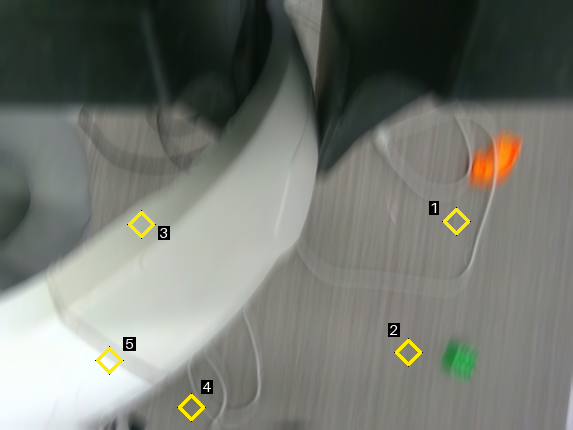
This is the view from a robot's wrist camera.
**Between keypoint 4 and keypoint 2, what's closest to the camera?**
keypoint 4

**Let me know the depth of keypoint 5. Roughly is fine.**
74 millimetres

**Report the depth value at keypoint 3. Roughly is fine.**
69 millimetres

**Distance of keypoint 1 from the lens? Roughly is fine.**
499 millimetres

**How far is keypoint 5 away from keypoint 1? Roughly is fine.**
496 millimetres

